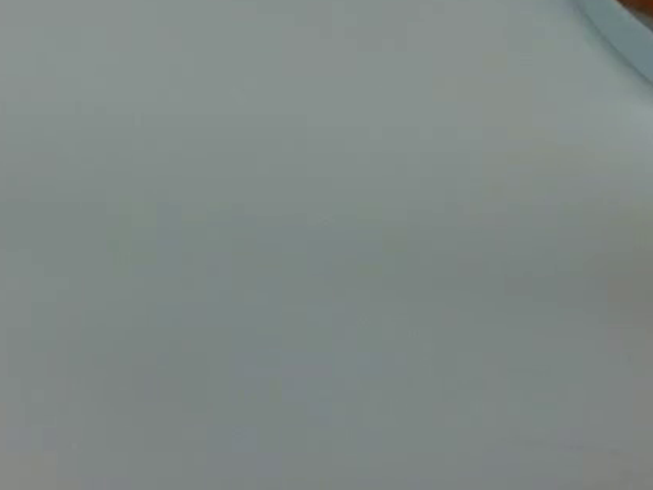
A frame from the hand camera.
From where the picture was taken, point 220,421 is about 25.1 centimeters away.
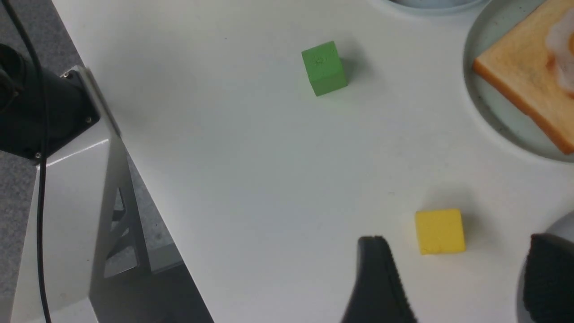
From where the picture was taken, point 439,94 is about 40.5 centimeters away.
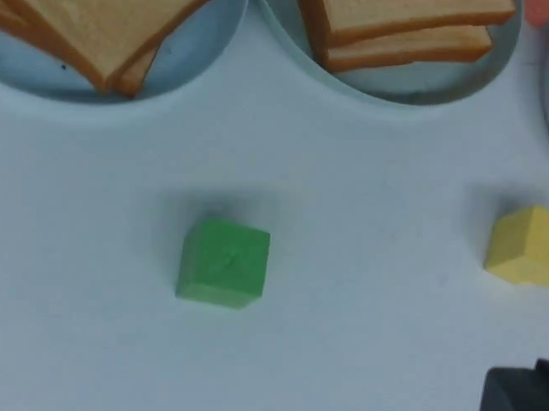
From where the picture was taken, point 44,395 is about 32.6 centimeters away.
